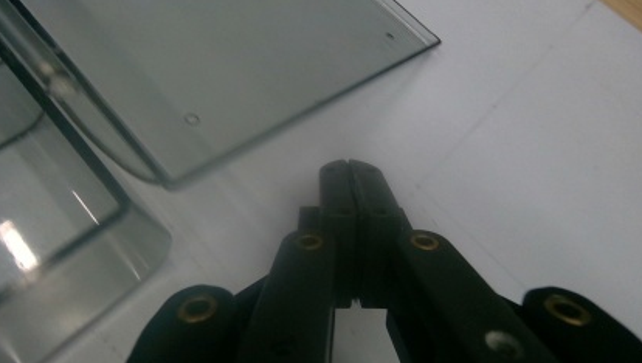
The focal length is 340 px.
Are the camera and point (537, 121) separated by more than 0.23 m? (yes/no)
no
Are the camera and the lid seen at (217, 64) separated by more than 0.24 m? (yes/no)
no
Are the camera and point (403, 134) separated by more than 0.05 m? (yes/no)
yes
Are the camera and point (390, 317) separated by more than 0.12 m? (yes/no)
no
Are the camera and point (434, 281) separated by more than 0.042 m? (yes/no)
yes
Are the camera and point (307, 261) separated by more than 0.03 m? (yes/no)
yes
